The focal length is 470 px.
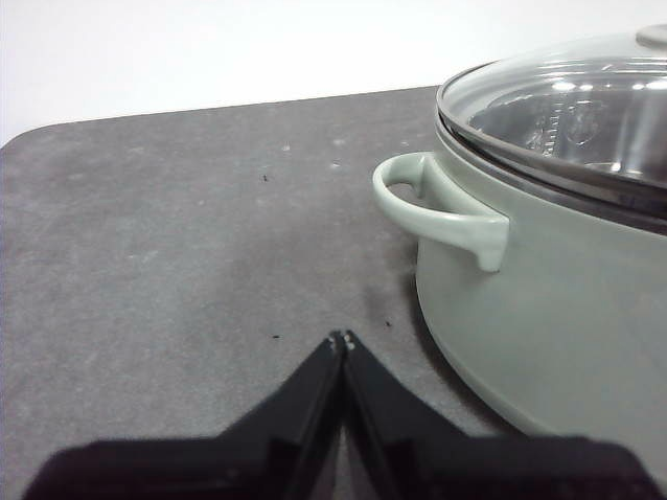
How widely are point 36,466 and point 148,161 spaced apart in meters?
0.396

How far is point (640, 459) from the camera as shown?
7.14 inches

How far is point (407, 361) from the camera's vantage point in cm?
28.4

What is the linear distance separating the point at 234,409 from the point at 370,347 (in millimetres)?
88

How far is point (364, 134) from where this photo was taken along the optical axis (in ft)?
1.968

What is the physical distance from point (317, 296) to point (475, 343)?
140 mm

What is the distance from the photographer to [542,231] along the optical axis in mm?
171

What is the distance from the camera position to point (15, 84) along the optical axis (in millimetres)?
689

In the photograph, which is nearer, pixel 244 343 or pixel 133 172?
pixel 244 343

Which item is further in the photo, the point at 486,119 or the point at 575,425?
the point at 486,119

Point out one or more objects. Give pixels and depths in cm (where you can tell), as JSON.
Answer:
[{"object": "steamer", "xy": [553, 314], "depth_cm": 18.1}, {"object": "glass lid", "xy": [564, 93]}]

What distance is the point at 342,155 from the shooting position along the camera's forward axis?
1.804 ft

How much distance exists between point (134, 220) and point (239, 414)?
26.1 centimetres

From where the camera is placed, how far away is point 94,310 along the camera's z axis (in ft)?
1.125

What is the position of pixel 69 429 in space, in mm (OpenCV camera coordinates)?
(-142, 97, 260)

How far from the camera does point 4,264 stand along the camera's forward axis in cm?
40.2

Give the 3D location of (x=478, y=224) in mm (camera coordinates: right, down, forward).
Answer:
(56, -10, 183)

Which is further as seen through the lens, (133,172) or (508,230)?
(133,172)
